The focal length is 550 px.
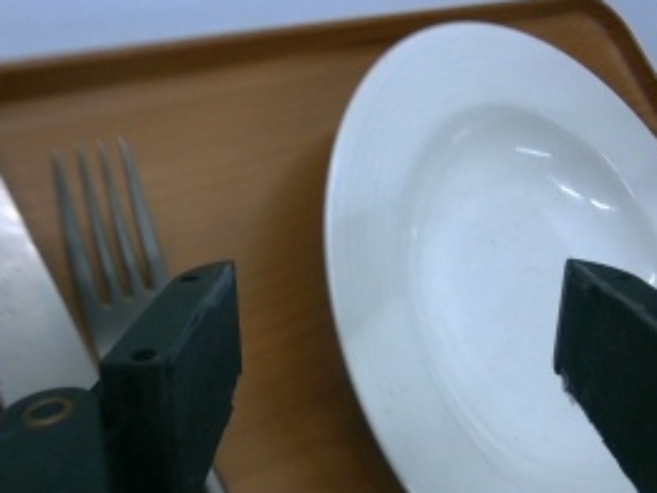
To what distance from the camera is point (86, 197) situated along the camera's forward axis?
0.504 feet

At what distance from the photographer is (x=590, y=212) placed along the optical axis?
0.788ft

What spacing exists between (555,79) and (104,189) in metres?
0.185

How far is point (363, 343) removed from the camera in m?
0.144

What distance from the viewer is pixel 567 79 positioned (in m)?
0.235

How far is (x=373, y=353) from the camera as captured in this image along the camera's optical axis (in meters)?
0.145

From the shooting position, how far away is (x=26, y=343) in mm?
132

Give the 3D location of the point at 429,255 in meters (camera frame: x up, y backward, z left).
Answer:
(-0.003, -0.200, -0.037)

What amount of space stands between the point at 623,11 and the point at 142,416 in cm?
43.5

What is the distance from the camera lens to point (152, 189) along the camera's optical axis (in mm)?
167

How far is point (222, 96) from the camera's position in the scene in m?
0.193

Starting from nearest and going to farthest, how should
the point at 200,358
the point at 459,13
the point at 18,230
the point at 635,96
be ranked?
1. the point at 200,358
2. the point at 18,230
3. the point at 459,13
4. the point at 635,96

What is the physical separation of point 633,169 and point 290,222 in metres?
0.163

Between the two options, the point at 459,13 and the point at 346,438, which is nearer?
the point at 346,438

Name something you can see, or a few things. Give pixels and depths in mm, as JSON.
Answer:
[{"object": "fork", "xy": [109, 242], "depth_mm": 156}, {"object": "plate", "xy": [502, 260], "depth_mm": 216}]

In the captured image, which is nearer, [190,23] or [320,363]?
[320,363]

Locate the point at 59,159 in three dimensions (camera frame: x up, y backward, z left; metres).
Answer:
(0.024, -0.152, 0.073)

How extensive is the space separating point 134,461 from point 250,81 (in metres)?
0.157
